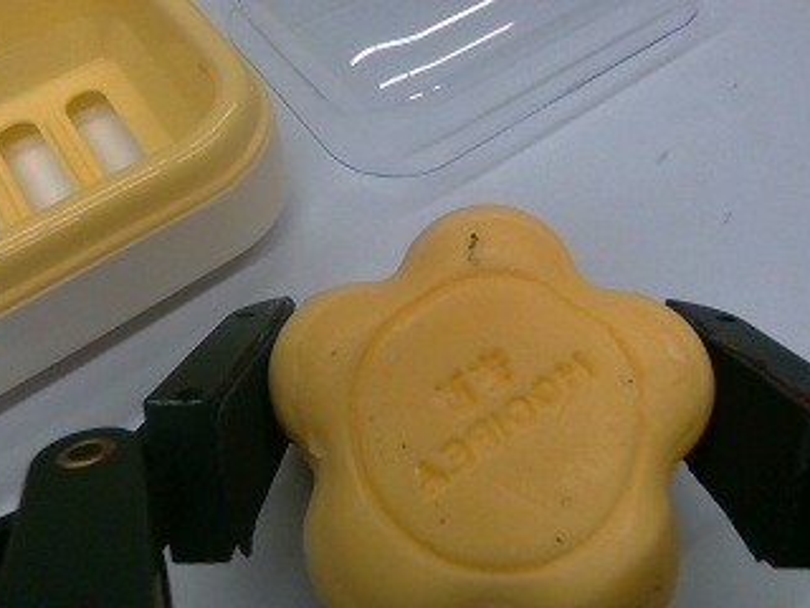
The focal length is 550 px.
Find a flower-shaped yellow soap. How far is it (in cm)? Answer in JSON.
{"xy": [492, 386], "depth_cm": 6.6}
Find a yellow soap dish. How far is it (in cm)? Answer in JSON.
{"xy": [112, 229], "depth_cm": 9.1}
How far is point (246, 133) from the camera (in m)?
0.100
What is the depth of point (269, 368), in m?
0.077
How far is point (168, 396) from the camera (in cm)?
6.5
